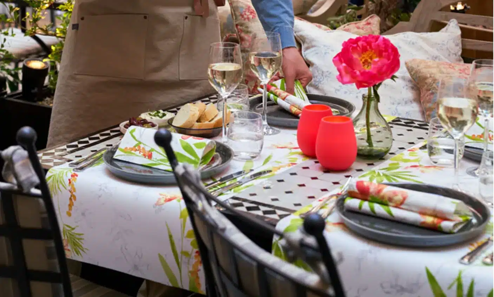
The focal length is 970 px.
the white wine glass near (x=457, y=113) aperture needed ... 8 cm
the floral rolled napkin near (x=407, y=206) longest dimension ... 22 cm
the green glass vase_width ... 8 cm
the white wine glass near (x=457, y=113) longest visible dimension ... 21 cm
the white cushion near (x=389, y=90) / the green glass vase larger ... The white cushion
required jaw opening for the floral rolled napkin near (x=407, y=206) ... 6 cm
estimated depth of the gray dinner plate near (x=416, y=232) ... 168 cm
